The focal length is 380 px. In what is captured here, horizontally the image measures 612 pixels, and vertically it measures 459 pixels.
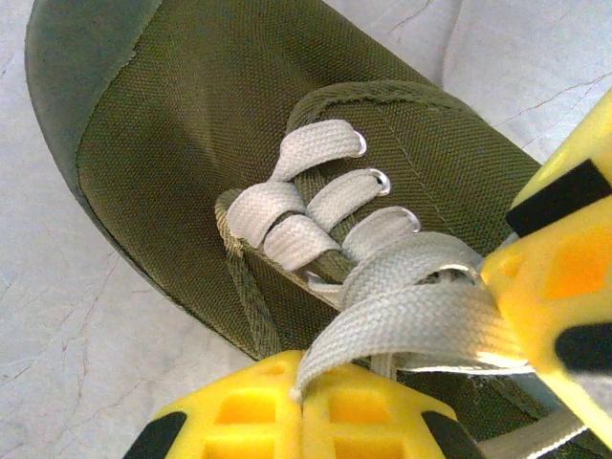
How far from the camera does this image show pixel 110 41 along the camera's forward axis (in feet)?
0.360

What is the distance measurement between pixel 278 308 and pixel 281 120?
0.053 meters

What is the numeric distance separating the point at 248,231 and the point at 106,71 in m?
0.069

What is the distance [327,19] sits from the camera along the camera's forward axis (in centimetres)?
10.8

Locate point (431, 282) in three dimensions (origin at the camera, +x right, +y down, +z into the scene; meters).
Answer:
(0.023, 0.009, 0.066)

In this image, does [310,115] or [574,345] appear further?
[310,115]

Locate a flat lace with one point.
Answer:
(410, 320)

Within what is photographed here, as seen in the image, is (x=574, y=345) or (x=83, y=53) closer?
(x=574, y=345)

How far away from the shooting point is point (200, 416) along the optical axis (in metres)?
0.063

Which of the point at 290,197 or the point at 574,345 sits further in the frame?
the point at 290,197

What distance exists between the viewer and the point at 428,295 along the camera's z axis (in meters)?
0.056

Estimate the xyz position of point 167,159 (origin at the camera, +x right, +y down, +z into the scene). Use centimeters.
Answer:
(-4.0, -2.2, 11.4)

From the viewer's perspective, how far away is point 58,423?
142 millimetres

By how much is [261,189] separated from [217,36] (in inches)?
1.99

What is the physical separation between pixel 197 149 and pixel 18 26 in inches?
4.27

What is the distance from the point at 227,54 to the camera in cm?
10.2

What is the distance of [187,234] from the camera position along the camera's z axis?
114mm

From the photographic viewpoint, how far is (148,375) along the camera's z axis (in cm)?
14.1
